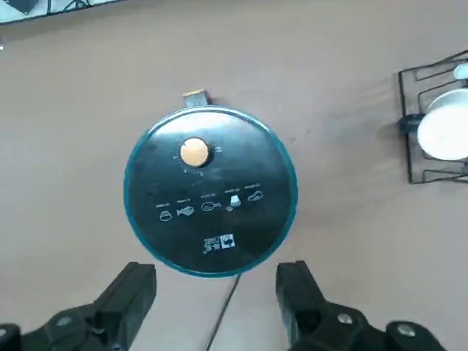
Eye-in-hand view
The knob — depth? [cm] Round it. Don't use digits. Thirty-one centimetres.
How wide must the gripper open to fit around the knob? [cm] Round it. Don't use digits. Three centimetres.
